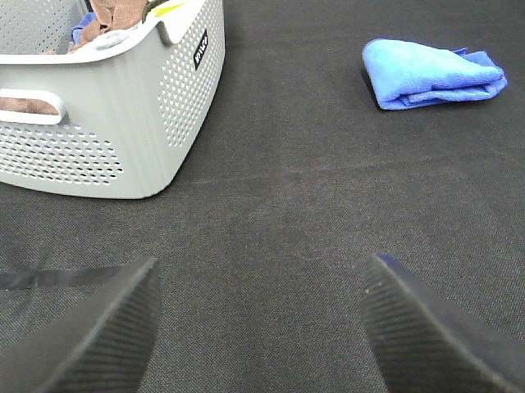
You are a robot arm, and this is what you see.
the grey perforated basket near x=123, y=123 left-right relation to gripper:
Left.
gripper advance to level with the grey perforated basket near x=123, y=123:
25.4 centimeters.
